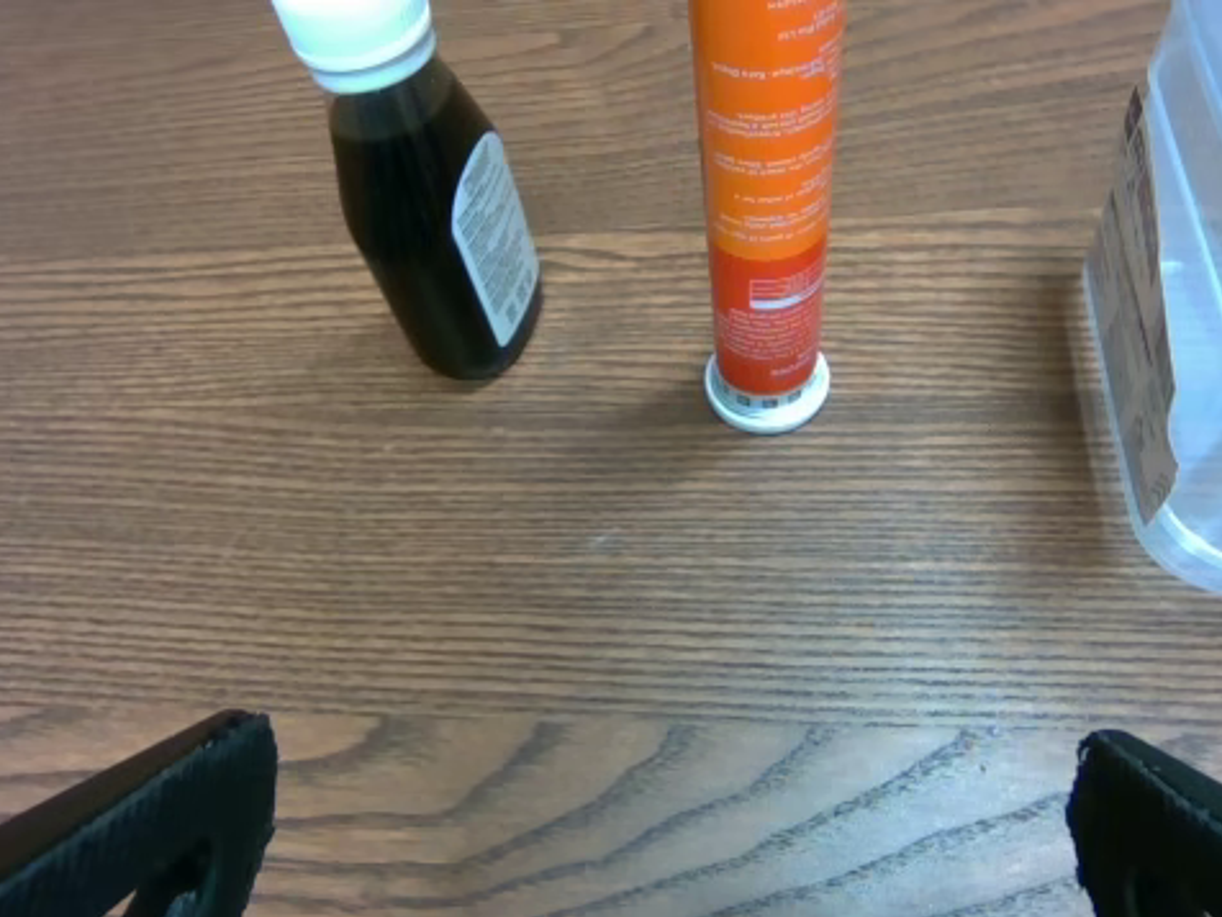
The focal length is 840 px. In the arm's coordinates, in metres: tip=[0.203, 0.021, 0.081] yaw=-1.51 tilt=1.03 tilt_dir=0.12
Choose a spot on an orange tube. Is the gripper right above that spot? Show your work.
Orange tube: pixel (766, 42)
Where the gripper would land: (705, 869)
Gap right in the image ≈ 0.018 m
Gap up in the image ≈ 0.110 m
Image right, in the arm's axes = (cos(yaw), sin(yaw)) = (cos(-1.51), sin(-1.51)) = (0.061, -0.998)
Image up, in the arm's axes = (-sin(yaw), cos(yaw)) = (0.998, 0.061)
Move = gap right × image right + gap up × image up = 0.018 × (0.061, -0.998) + 0.110 × (0.998, 0.061) = (0.111, -0.011) m
New position = tip + move = (0.203, 0.021) + (0.111, -0.011) = (0.314, 0.010) m
Distance to move = √(0.111² + (-0.011)²) = 0.112 m
Lined up (within 0.02 m)? 0.112 ≥ 0.02, so no
